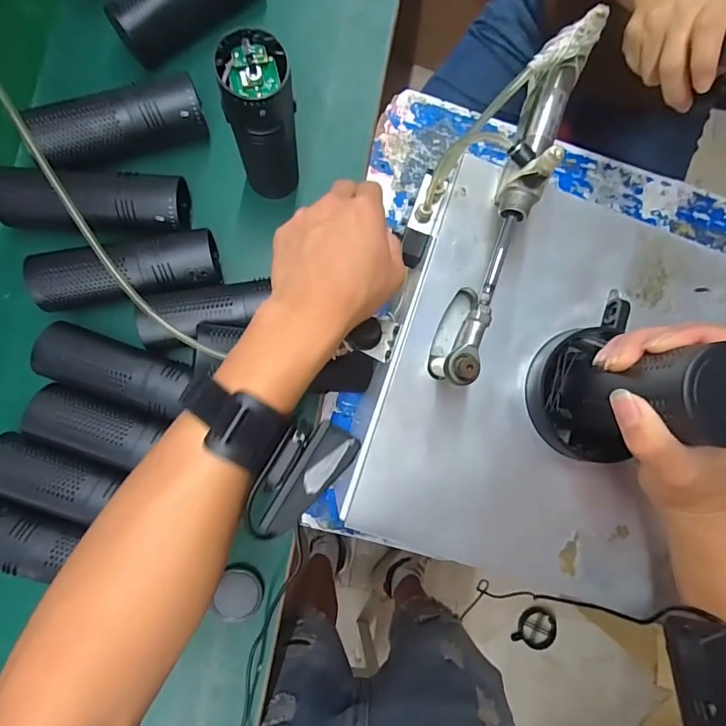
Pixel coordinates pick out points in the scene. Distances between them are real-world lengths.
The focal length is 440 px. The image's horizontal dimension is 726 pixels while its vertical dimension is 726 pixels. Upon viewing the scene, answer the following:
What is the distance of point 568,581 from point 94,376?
42.7 centimetres

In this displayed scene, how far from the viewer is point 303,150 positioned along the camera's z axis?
1.566 ft

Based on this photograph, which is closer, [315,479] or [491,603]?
[315,479]

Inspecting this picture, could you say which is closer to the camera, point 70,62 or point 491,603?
point 70,62

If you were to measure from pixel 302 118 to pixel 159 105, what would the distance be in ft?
0.47

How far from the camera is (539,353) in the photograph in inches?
13.51

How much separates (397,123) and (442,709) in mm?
653

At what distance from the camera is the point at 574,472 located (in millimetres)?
337

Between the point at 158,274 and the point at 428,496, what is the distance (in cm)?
30.8

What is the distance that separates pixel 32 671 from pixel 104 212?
358 mm

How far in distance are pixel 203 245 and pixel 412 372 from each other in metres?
0.23

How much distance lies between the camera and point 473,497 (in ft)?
1.08

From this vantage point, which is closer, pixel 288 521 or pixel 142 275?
pixel 288 521

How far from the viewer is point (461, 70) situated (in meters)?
0.73

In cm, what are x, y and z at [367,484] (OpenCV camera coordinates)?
(0.3, 8.8, 32.0)

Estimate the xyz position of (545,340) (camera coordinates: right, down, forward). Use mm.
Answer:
(142, -18, 344)

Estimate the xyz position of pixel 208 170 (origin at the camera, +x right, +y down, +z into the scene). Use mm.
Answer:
(-164, -205, 471)

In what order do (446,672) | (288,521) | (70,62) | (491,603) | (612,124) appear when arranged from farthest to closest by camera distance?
(491,603)
(612,124)
(446,672)
(70,62)
(288,521)

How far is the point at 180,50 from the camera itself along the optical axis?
458mm

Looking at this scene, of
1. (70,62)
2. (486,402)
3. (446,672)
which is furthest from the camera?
(446,672)

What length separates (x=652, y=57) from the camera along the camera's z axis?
0.37 meters

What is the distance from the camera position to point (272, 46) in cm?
33.0

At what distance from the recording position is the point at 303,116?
0.49 m
